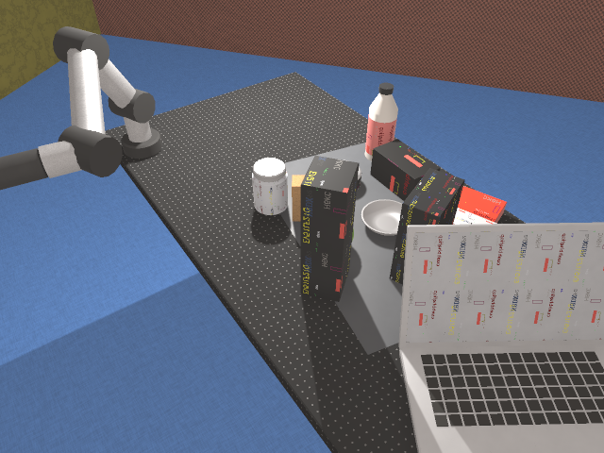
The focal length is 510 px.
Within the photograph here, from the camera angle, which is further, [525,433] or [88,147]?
[88,147]

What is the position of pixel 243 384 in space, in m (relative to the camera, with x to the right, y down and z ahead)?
(-0.200, 0.545, 1.744)

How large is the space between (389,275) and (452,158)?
6.624 ft

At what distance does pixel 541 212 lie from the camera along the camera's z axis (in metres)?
2.411

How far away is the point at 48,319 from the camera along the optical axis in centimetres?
194.9

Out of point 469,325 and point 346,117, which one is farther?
point 346,117

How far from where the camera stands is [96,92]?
87.0 cm

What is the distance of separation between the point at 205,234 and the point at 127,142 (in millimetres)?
337

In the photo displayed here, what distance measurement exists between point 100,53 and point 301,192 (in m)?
0.520

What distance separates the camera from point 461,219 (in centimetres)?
94.8

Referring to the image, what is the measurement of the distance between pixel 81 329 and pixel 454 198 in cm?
160.9

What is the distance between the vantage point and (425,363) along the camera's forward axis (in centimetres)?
74.7

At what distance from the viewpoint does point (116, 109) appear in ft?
3.573

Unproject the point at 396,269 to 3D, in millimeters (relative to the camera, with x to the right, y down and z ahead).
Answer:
(162, 73, 862)

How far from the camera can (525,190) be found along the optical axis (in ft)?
8.330

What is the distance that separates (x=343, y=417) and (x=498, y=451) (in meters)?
0.204

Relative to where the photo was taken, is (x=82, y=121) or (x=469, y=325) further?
(x=82, y=121)

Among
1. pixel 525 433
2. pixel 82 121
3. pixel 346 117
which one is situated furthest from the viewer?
pixel 346 117

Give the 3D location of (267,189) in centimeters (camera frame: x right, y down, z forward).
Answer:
(-6.5, -7.1, 95.9)

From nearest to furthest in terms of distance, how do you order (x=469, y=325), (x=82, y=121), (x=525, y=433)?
(x=525, y=433)
(x=469, y=325)
(x=82, y=121)

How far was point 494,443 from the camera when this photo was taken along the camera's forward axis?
661mm

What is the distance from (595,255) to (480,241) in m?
0.169

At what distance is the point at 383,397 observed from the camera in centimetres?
72.1
